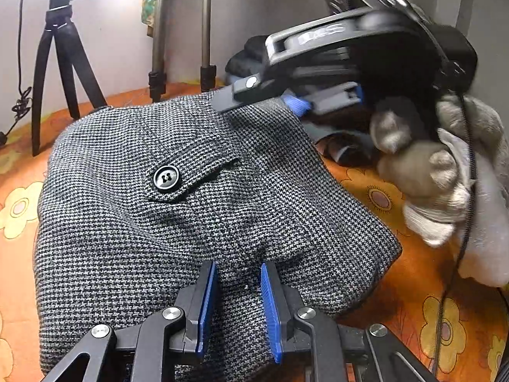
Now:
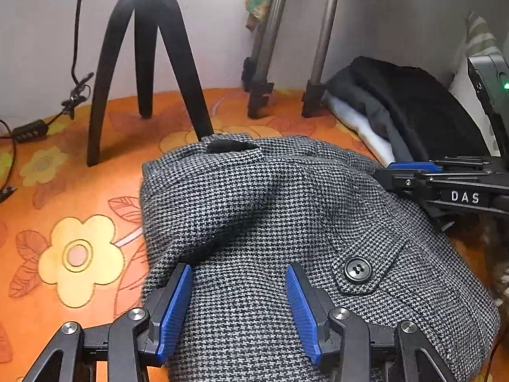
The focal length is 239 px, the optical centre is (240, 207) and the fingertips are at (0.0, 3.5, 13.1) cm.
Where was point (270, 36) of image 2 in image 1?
[158, 38]
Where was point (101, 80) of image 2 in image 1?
[36, 92]
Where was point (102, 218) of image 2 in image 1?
[37, 183]
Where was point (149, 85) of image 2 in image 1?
[73, 94]
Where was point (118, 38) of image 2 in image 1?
[44, 62]
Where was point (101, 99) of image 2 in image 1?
[37, 105]
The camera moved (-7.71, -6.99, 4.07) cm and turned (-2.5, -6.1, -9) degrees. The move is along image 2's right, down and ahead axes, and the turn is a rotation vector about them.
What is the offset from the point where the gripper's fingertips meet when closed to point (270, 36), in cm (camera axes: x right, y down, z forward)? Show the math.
In image 1: (158, 38)
Lens distortion: too large to triangulate
Depth by eye: about 20.5 cm
Right of the camera: about 3.1 cm
Down from the camera: about -18.1 cm
Offset = (right, down, depth) - fingertips = (3.1, -18.1, 20.5) - (0.0, 3.5, 13.1) = (3.1, -21.6, 7.4) cm
Would the fingertips close on that exact spot? no
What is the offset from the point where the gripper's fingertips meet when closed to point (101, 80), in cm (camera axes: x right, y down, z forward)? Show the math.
In image 1: (36, 92)
Lens distortion: too large to triangulate
Depth by eye: about 13.9 cm
Right of the camera: about -10.5 cm
Down from the camera: about -9.6 cm
Offset = (right, down, depth) - fingertips = (-10.5, -9.6, 13.9) - (0.0, 3.5, 13.1) = (-10.5, -13.1, 0.8) cm
Would the fingertips close on that exact spot? no
